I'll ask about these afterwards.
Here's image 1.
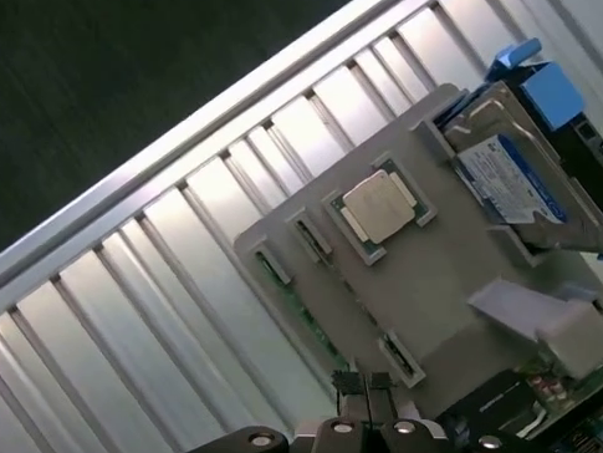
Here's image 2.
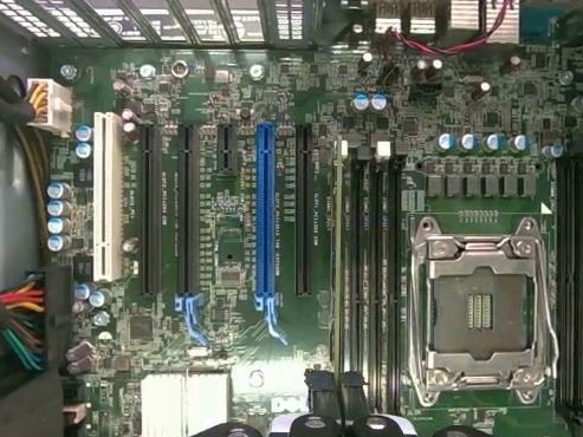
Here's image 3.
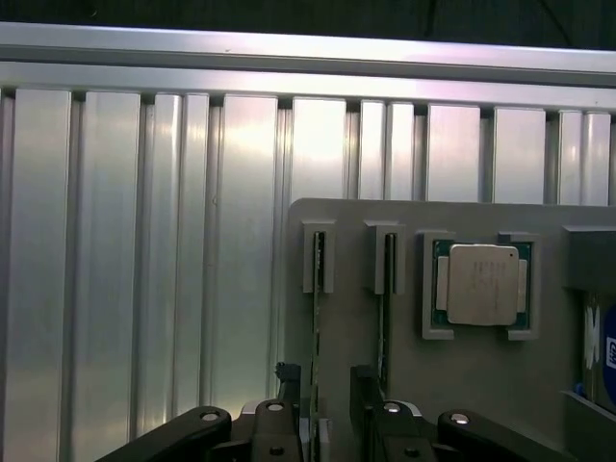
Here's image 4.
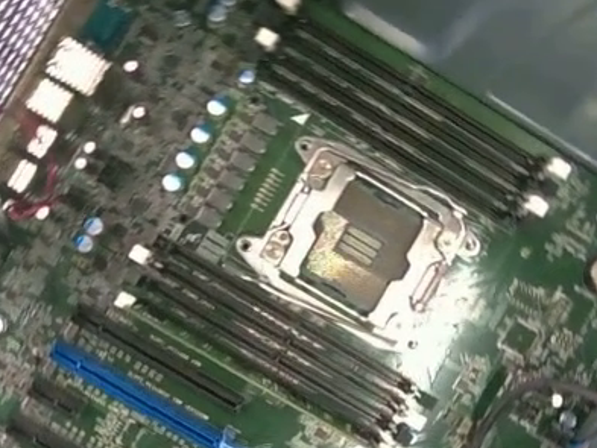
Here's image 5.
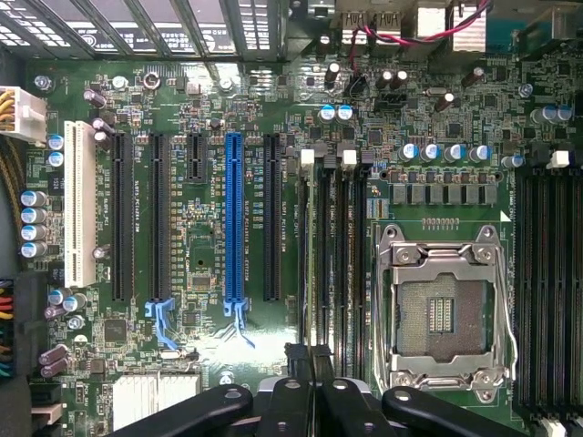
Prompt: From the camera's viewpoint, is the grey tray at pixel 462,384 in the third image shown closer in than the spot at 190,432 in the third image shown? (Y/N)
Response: N

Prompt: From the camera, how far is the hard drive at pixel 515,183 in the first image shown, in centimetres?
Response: 27.1 centimeters

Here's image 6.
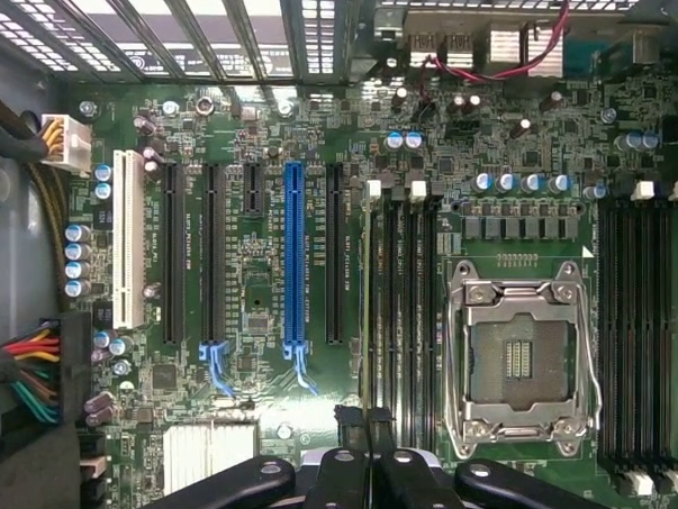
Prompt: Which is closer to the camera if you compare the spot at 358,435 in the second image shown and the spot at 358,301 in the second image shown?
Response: the spot at 358,435 in the second image shown

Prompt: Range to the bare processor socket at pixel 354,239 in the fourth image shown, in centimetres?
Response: 29.4 centimeters

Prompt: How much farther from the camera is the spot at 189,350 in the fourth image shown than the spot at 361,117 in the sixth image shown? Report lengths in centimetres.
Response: 5.5 centimeters

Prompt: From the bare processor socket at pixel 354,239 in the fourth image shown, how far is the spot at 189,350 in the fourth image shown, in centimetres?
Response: 9.7 centimeters

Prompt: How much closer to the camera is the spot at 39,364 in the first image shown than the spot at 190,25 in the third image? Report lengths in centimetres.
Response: 67.1 centimeters

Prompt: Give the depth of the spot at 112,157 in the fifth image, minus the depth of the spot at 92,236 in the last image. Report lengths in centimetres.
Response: -3.5 centimeters

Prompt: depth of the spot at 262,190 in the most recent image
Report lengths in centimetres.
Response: 22.9 centimeters

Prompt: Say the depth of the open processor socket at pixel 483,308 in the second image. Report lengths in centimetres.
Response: 24.8 centimeters

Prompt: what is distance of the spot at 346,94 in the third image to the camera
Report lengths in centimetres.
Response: 22.2 centimeters

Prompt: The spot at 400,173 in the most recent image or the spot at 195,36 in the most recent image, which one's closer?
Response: the spot at 195,36 in the most recent image

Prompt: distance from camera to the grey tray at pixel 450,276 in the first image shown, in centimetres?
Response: 36.1 centimeters

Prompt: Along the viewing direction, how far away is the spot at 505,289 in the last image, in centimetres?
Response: 23.0 centimeters

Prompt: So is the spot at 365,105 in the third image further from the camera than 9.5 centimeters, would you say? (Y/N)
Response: Y

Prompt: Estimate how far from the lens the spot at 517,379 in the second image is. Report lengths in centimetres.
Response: 24.6 centimeters

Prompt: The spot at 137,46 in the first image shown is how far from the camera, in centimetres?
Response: 124.8 centimeters

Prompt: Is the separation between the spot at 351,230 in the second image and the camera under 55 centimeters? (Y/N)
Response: Y

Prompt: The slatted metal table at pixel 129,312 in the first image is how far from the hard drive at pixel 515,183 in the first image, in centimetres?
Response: 29.0 centimeters

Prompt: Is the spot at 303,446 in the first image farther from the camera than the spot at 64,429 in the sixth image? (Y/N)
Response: N

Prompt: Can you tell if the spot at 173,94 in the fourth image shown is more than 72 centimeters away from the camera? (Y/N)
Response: N

